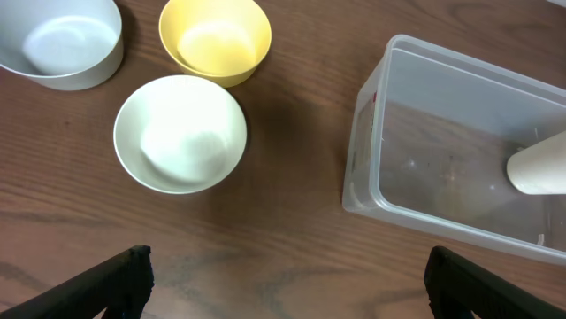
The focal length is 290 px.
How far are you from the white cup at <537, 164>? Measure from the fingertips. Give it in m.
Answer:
0.383
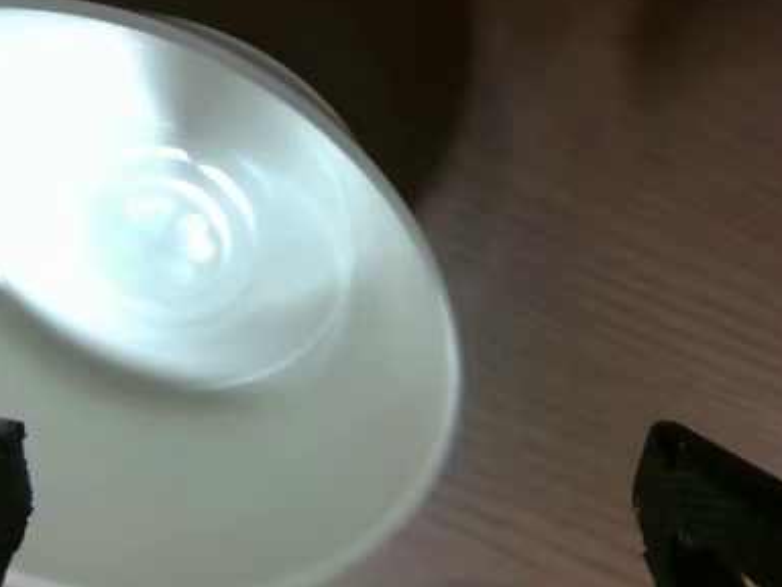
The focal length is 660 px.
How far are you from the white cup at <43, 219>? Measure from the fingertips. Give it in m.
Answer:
0.075
